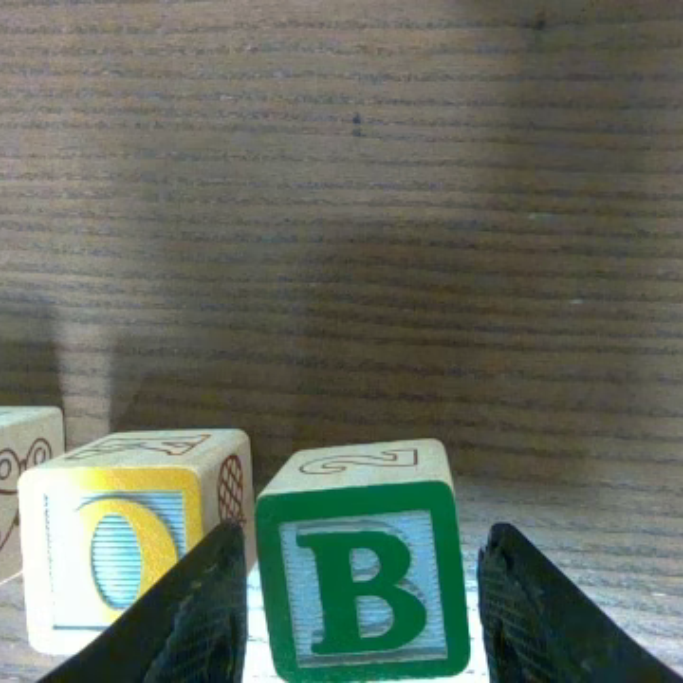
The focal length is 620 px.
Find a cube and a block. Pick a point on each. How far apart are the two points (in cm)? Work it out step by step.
Cube: at (122, 503), depth ≈ 9.4 cm
Block: at (363, 587), depth ≈ 8.5 cm
Gap across the image ≈ 3.8 cm
Depth gap = 9.4 - 8.5 = 0.9 cm
Distance = √(gap across the image² + depth gap²) = √(3.8² + 0.9²) = 3.9 cm
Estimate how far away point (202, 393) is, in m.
0.122
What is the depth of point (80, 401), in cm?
12.5
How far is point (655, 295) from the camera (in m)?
0.114
